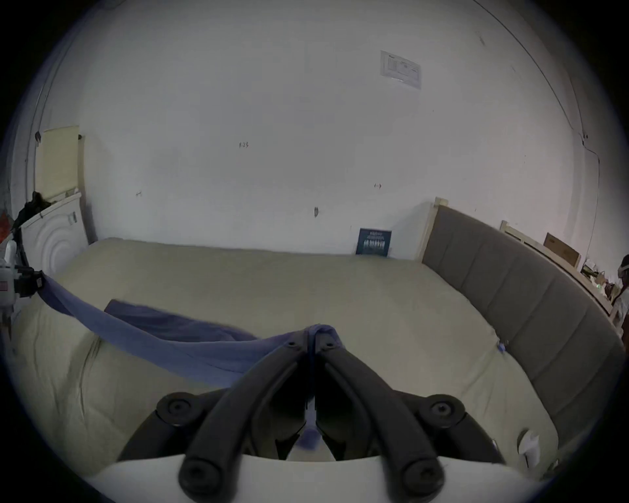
### How far does the surface at column 428, row 374 lie from the point of view of this shot?
Roughly 30.6 centimetres

### How far away does the surface at column 394, row 367 sit from the point where this was shot?
Roughly 33.5 centimetres

### How far is the surface at column 237, row 150 from me, looking through this camera?
Roughly 67.3 centimetres

